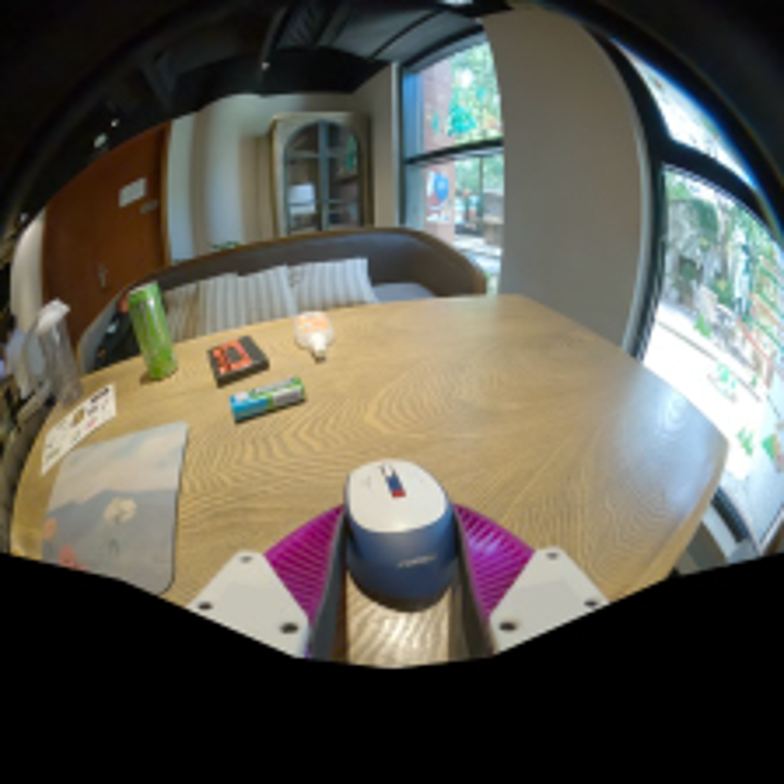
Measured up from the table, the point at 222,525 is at 0.0 cm.
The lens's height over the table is 19.0 cm.
